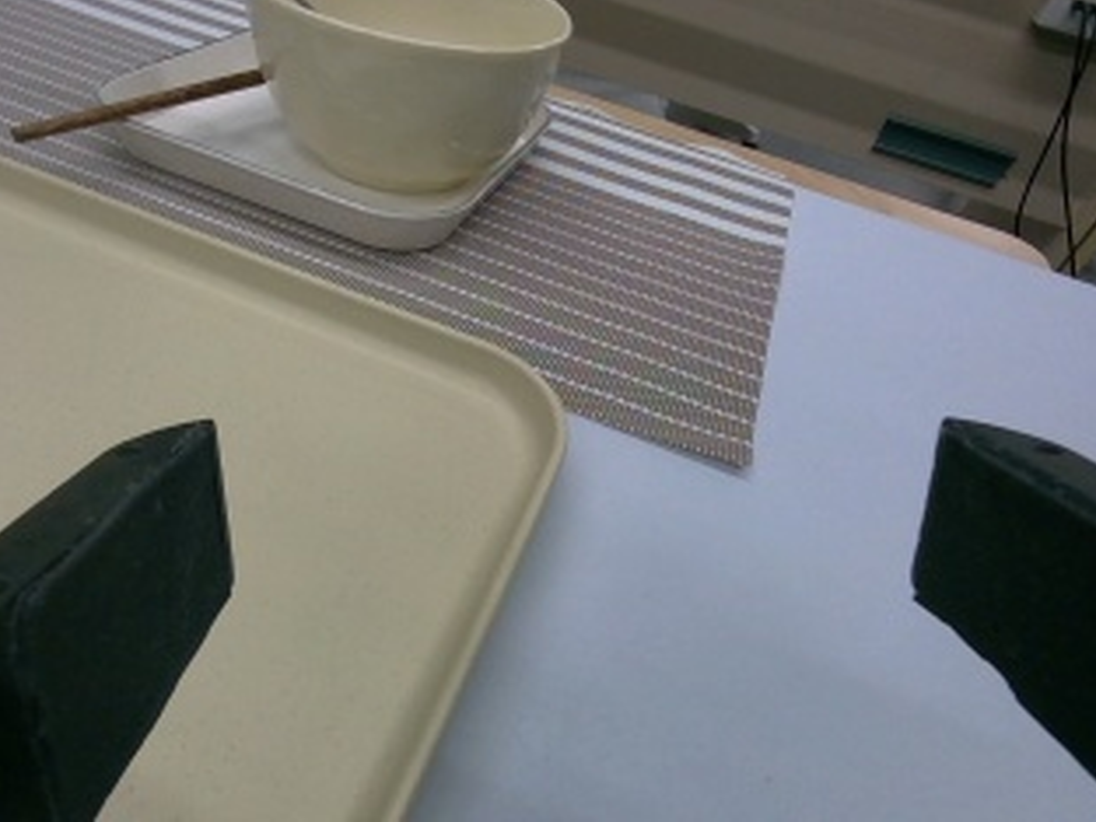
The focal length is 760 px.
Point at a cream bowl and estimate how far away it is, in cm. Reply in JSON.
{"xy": [407, 68], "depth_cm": 24.0}
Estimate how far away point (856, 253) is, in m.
0.339
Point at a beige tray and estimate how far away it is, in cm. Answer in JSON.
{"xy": [8, 323], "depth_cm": 20.2}
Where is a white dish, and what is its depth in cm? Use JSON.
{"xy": [201, 148], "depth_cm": 26.5}
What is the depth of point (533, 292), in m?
0.265
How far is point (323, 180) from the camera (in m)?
0.290
